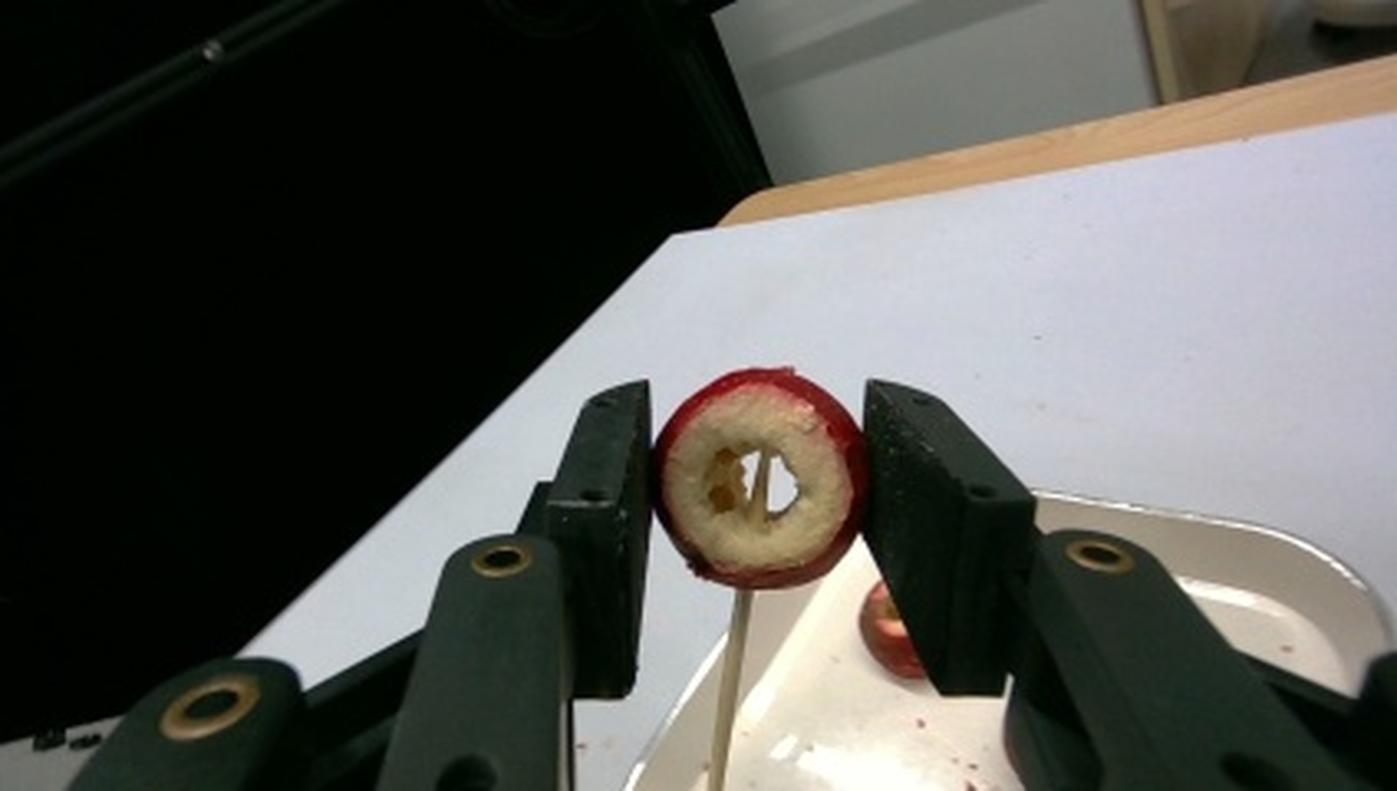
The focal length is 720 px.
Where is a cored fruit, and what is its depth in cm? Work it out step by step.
Pixel: (762, 420)
Edges: (754, 369), (769, 589)
Apparent size = sqrt((769 - 754)**2 + (589 - 369)**2) = 221 px
Actual size ~ 2.6 cm
Depth = focal length * actual size / apparent size = 720 * 2.6 / 221 = 8.5 cm
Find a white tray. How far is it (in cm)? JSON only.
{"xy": [845, 726], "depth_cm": 20.1}
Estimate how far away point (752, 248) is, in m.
0.509
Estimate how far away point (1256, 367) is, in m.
0.222
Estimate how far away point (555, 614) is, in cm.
6.2
